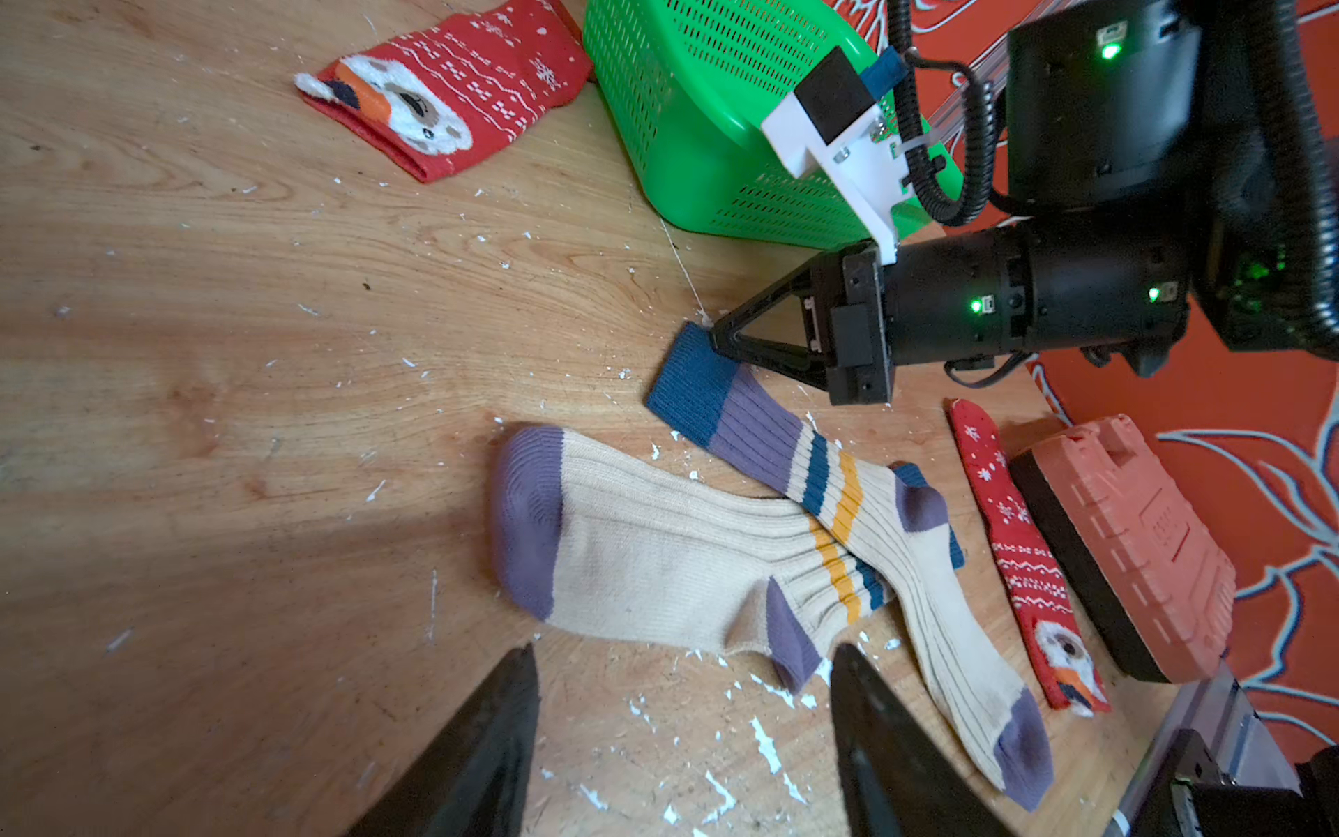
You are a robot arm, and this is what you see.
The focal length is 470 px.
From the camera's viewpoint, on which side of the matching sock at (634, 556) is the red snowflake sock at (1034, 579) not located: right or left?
Left
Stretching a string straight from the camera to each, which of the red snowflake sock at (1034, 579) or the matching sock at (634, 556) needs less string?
The matching sock
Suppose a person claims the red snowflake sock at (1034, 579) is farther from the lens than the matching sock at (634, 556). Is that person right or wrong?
Right
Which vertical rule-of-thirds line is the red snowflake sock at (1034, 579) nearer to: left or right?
Right
